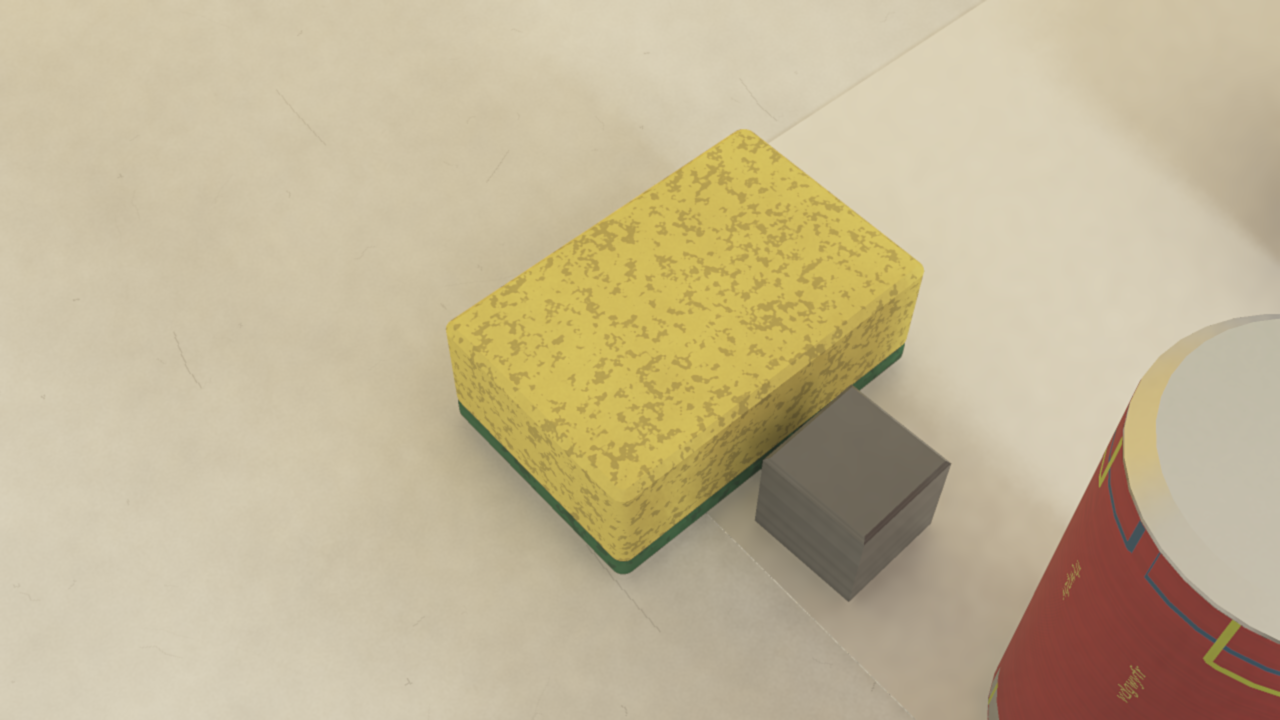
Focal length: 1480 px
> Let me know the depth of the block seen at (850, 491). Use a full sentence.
The depth of the block seen at (850, 491) is 33.8 centimeters.
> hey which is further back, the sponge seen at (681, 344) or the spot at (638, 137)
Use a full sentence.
Of the sponge seen at (681, 344) and the spot at (638, 137), the more distant from the viewpoint is the spot at (638, 137).
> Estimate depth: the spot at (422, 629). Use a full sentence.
Along the camera's viewing axis, the spot at (422, 629) is 35.2 centimeters out.
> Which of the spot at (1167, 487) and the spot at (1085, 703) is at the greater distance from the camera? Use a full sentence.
Comparing the spot at (1085, 703) and the spot at (1167, 487), the more distant object is the spot at (1085, 703).
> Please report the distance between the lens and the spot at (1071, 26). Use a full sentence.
The spot at (1071, 26) lies at roughly 47.5 centimeters from the camera.
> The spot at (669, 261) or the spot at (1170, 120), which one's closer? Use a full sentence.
Looking at the spot at (1170, 120) and the spot at (669, 261), the camera sits closer to the spot at (669, 261).
